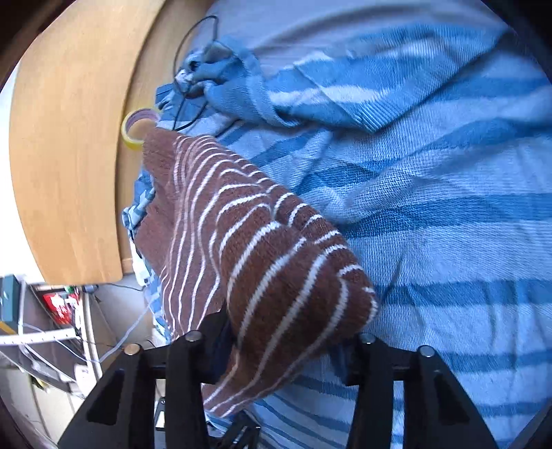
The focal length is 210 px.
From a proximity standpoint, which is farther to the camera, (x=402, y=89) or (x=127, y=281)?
(x=127, y=281)

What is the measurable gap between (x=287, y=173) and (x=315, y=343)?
0.11 m

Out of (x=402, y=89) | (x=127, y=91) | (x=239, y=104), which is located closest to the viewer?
(x=402, y=89)

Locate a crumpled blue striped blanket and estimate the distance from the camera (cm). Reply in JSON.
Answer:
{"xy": [311, 93], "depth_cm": 10.6}

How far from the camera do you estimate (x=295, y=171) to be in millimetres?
134

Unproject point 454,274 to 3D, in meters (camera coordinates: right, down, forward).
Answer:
(0.082, 0.015, 0.070)

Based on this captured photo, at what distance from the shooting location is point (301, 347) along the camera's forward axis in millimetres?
84

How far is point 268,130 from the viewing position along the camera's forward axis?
14.9 cm

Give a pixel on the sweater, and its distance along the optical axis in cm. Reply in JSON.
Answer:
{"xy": [262, 263], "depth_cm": 8.3}

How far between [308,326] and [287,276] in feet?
0.08

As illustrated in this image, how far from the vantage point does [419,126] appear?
0.233 feet

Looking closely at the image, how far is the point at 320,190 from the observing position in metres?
0.12

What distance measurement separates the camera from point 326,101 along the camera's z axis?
0.10 meters

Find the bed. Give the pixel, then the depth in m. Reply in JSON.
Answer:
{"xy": [454, 247], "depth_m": 0.070}

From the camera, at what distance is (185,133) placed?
249 millimetres

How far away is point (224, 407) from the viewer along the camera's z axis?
11.4 centimetres

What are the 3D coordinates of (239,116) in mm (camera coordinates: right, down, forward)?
(-31, -107, 159)

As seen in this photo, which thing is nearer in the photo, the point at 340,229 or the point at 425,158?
the point at 425,158

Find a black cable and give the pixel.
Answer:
(176, 55)

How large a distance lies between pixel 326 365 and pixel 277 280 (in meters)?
0.10

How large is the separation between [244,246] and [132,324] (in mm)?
1191
